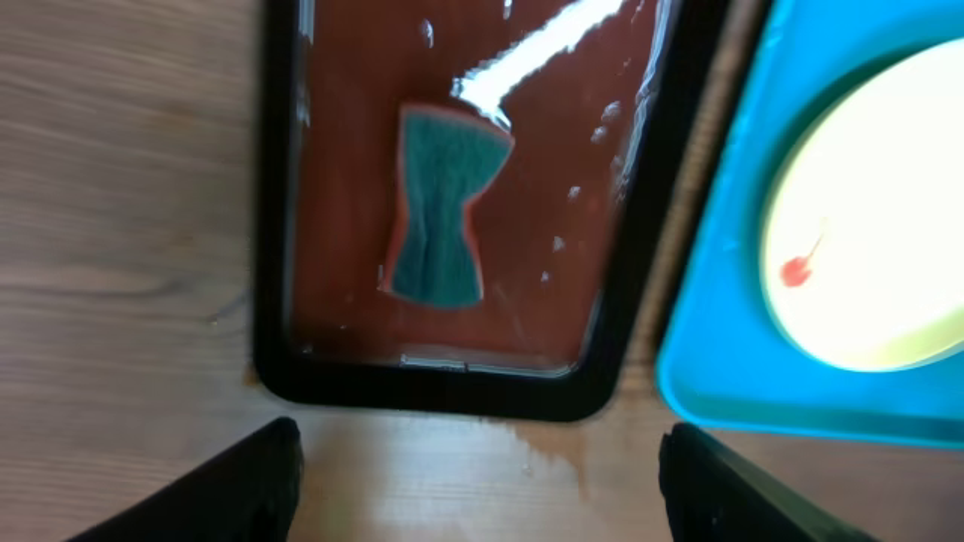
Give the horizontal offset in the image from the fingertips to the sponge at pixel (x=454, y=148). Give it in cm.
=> 1.3 cm left
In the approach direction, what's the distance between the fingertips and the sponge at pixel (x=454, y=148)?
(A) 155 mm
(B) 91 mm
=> A
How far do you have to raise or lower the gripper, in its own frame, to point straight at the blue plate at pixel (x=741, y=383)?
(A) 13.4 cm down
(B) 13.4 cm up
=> A
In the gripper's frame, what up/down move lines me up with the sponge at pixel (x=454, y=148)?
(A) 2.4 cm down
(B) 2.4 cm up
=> B
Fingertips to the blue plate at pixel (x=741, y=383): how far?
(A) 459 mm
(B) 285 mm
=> B
